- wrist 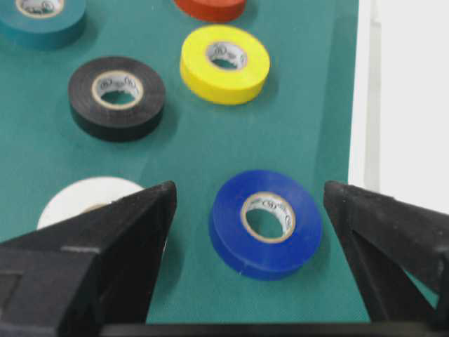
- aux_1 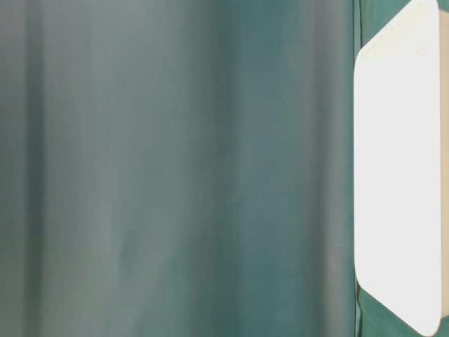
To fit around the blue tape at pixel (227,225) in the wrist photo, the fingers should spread 76 millimeters.
